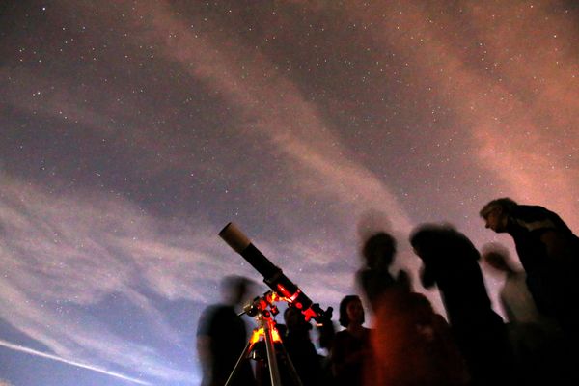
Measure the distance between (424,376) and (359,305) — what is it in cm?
97

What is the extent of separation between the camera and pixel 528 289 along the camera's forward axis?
2879mm

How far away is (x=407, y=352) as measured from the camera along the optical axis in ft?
8.61

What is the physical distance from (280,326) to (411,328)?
6.27ft

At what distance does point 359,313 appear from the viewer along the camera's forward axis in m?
3.33

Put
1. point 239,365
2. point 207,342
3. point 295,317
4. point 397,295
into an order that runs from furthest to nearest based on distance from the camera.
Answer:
point 295,317 > point 207,342 > point 397,295 > point 239,365

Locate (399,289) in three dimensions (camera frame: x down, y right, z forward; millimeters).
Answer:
(871, 993, 3055)

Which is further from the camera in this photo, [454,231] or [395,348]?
[454,231]

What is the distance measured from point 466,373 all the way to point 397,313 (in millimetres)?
637

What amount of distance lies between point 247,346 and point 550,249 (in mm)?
2406

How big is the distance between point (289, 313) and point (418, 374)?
6.68 ft

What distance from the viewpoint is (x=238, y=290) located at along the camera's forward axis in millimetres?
4168

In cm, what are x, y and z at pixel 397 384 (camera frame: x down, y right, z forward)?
(144, 81, 254)

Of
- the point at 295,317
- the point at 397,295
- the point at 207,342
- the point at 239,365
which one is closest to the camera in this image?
the point at 239,365

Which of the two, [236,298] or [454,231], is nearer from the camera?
[454,231]

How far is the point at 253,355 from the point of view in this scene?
2.79 m

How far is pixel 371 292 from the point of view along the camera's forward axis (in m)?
3.21

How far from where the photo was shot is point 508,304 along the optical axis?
10.5ft

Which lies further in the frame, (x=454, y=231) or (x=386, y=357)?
(x=454, y=231)

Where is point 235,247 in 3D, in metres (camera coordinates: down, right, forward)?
(0.47, -0.46, 2.90)

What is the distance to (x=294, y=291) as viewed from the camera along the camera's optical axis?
3.02m

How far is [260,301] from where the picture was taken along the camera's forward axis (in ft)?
9.51

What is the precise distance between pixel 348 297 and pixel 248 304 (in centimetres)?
113
